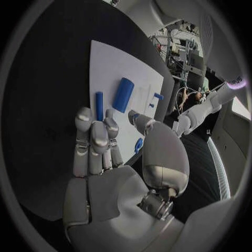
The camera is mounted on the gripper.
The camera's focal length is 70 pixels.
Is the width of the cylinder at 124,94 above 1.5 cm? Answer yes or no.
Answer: yes
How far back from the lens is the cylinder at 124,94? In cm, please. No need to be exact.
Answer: ~15 cm
